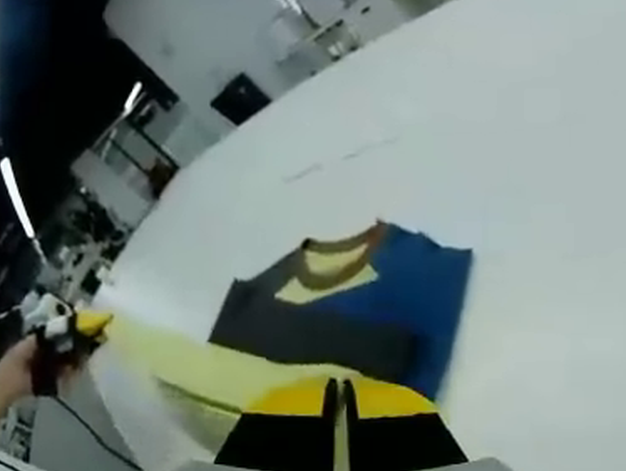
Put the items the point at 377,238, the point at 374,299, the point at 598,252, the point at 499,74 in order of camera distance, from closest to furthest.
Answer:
1. the point at 598,252
2. the point at 374,299
3. the point at 377,238
4. the point at 499,74

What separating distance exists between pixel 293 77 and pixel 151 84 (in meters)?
1.787

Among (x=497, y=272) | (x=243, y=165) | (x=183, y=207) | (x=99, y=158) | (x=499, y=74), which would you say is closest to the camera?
(x=497, y=272)

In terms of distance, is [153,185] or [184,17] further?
[153,185]

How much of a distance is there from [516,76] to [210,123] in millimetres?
2328

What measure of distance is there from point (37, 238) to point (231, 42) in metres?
4.989

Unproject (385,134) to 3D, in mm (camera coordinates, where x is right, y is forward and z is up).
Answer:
(110, 517, 153)

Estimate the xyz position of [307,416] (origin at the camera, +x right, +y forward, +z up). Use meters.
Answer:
(-0.002, 0.079, -0.044)

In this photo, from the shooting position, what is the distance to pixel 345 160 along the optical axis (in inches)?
21.88

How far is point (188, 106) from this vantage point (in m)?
3.494

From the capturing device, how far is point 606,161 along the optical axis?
215 mm

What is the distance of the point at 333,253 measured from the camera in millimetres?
405

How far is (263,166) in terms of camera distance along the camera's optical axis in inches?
33.72

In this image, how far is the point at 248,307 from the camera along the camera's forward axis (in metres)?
0.461

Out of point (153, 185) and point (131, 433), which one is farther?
point (153, 185)

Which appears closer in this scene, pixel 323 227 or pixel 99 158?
pixel 323 227

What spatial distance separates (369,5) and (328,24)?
1.261ft

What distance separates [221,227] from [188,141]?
179.6 cm

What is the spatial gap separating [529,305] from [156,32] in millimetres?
3724

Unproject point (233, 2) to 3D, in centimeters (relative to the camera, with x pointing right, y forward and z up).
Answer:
(-80.6, 280.8, 220.4)

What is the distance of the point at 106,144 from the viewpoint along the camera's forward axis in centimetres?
568.2

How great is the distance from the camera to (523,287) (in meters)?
0.220

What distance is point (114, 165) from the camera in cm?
578.8
